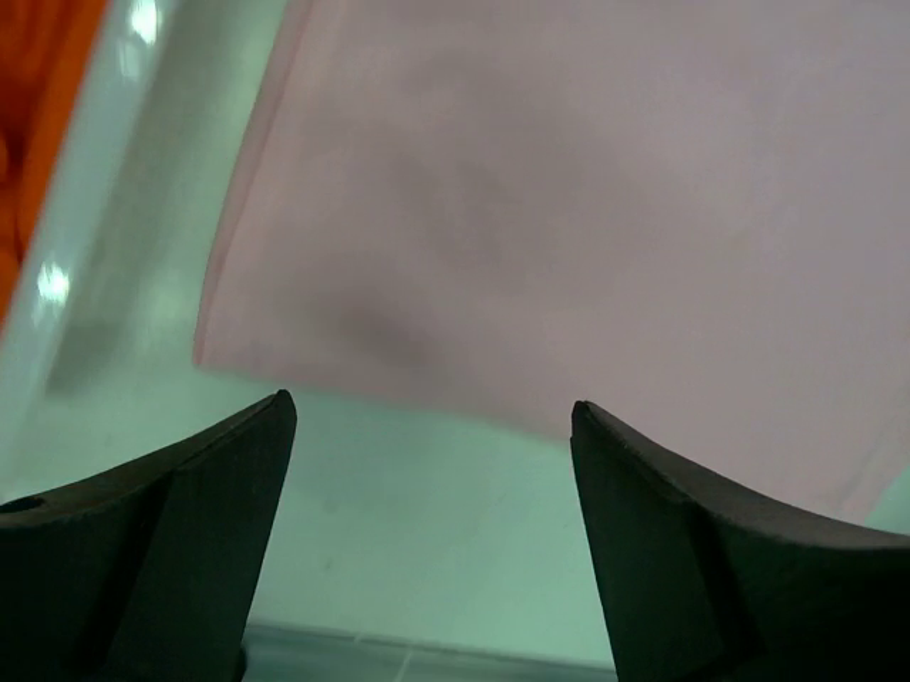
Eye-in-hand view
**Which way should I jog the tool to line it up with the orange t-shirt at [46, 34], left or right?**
Left, I think.

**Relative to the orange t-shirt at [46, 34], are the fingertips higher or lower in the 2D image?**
In the 2D image, the fingertips appear lower than the orange t-shirt at [46, 34].

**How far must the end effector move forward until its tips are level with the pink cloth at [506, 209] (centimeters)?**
Looks like 17.2 cm.

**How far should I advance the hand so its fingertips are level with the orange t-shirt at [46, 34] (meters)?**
Roughly 0.115 m ahead of the tips.

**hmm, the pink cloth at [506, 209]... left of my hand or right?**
Right, I think.

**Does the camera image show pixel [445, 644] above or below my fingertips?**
Pixel [445, 644] appears below the fingertips in the camera image.

